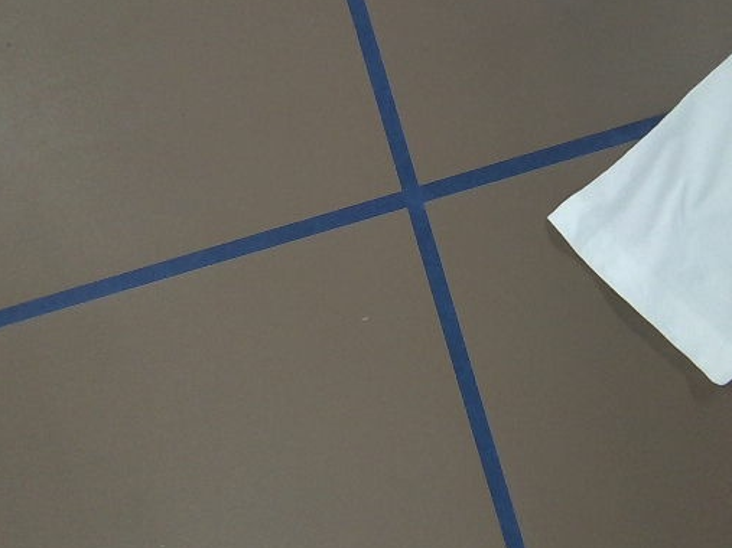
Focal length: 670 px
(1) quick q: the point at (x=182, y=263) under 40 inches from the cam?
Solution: Yes
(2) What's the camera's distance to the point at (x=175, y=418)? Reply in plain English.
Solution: The range from the camera to the point at (x=175, y=418) is 15.5 inches.
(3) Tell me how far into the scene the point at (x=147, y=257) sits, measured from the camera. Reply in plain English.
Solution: The camera depth at the point at (x=147, y=257) is 15.5 inches.
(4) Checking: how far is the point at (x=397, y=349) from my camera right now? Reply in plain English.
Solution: Seen from the camera, the point at (x=397, y=349) lies at a depth of 15.0 inches.
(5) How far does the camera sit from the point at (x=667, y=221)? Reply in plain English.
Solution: Along the camera's viewing axis, the point at (x=667, y=221) is 14.4 inches out.
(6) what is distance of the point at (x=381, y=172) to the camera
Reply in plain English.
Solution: The distance from the camera to the point at (x=381, y=172) comes out to 15.0 inches.
